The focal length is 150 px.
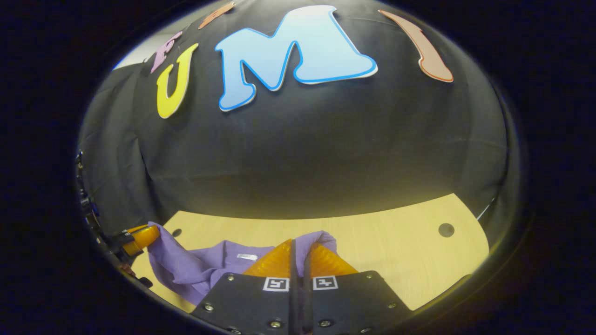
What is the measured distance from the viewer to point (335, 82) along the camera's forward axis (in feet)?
0.690

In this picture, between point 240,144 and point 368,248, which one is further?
point 240,144

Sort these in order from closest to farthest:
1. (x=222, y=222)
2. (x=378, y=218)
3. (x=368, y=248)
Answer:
(x=368, y=248)
(x=378, y=218)
(x=222, y=222)

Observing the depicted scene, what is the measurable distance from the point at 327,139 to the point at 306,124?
5.0 centimetres

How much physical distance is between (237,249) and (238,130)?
33.5cm

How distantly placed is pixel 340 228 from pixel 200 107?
19.98 inches

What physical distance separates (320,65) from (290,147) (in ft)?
0.631

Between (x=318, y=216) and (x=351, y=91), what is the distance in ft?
1.099

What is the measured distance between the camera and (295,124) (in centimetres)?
27.1

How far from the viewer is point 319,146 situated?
11.07 inches

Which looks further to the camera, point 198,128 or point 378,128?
point 198,128

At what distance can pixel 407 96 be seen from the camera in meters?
0.192

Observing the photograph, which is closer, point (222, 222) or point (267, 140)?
point (267, 140)

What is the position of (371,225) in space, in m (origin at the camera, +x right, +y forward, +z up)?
(0.169, 0.298, -0.144)

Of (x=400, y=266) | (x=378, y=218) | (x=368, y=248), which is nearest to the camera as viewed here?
(x=400, y=266)

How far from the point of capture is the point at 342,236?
0.294m

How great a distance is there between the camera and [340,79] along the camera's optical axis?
20.3cm

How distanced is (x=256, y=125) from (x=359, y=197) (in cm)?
29.3

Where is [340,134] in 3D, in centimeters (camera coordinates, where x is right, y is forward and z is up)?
(7.7, 26.0, 7.7)

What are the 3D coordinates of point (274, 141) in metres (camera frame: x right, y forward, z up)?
(-0.050, 0.298, 0.070)

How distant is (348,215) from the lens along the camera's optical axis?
0.357 metres

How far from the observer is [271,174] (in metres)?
0.339

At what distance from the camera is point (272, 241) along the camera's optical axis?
328mm
